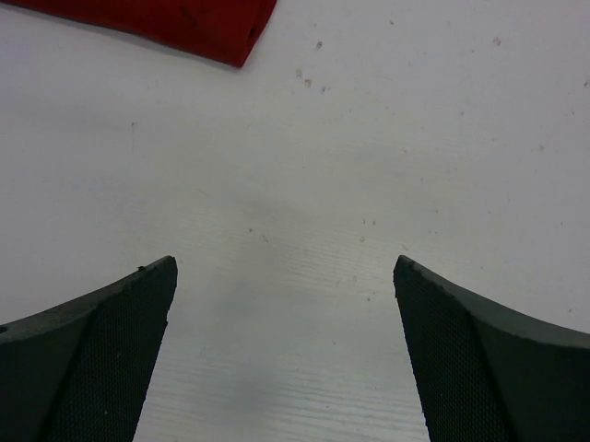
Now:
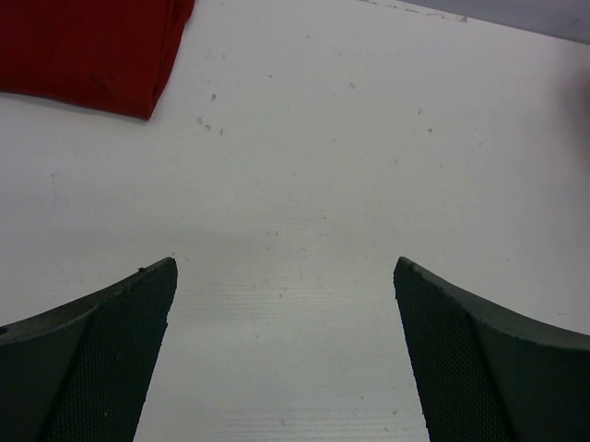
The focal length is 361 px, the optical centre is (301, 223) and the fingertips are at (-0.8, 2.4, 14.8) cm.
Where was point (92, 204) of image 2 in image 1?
[170, 162]
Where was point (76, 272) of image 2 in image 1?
[146, 237]
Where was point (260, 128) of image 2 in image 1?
[370, 88]
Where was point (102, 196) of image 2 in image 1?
[182, 154]
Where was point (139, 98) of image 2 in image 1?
[233, 40]
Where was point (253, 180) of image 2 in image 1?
[353, 152]
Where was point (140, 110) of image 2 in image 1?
[233, 56]
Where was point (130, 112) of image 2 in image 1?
[221, 57]
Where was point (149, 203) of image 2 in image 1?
[231, 167]
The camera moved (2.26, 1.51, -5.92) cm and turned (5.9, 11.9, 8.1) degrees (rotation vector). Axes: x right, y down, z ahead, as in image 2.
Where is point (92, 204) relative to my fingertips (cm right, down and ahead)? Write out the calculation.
Match in image 1: (170, 162)
Lens distortion: small, but there's too little parallax to triangulate reliably
Depth by eye ≈ 30.8 cm
Right of the camera ≈ -18.0 cm
Down from the camera ≈ -1.6 cm
From the fingertips = (right, down, depth) − fingertips = (-18.0, -1.6, 30.8) − (-0.8, 2.4, 14.8) = (-17.2, -4.0, 16.0) cm
Between the fingers? no
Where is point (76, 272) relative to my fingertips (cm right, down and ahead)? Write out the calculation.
Match in image 1: (146, 237)
Lens distortion: small
Without the rotation = (146, 237) rotated by (-5.9, -11.9, -8.1) degrees = (51, 309)
Disparity in y = 309 − 272 = 37 px
Pixels from centre = 309 − 223 = 86 px
Depth = (focal length × move down − pixels from centre × move ahead) ÷ disparity = (361 × 1.51 − 86 × (-5.92)) ÷ 37 = (545.11 − (-509.12)) ÷ 37 = 1054.23 ÷ 37 = 28.5 cm
Right of the camera ≈ -18.1 cm
Down from the camera ≈ 3.8 cm
From the fingertips = (right, down, depth) − fingertips = (-18.1, 3.8, 28.5) − (-0.8, 2.4, 14.8) = (-17.3, 1.4, 13.7) cm
Between the fingers? no
